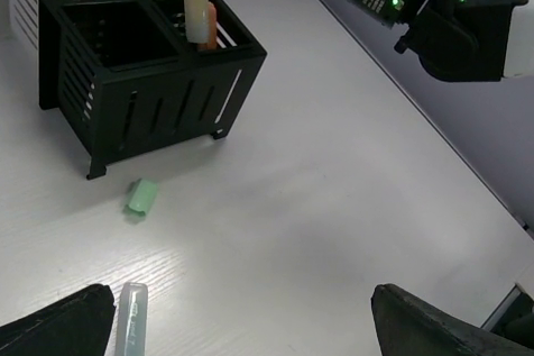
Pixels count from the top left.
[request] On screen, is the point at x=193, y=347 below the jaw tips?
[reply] yes
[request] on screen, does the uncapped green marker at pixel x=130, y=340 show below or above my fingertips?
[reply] below
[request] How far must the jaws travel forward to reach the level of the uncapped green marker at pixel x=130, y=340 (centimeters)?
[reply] 9.4
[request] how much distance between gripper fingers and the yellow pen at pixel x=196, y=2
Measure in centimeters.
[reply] 35.4
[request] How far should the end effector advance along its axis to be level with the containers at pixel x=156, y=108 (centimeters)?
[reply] 28.0
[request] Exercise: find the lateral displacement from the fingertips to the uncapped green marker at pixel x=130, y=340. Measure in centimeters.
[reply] 10.6 to the left
